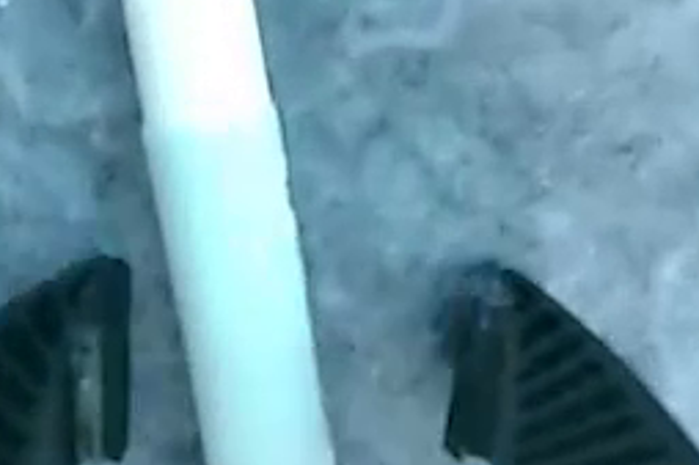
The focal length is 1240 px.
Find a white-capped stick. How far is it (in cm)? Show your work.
Position in the image: (224, 196)
Endpoints: (184, 345), (312, 325)
Size in pixels = √((312 − 184)² + (345 − 325)²) = 130 px
Real size ≈ 1.2 cm
Depth = focal length × real size / size in pixels = 1240 × 1.2 / 130 = 11.4 cm
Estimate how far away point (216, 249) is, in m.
0.110
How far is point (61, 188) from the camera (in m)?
0.116
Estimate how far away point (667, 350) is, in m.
0.120
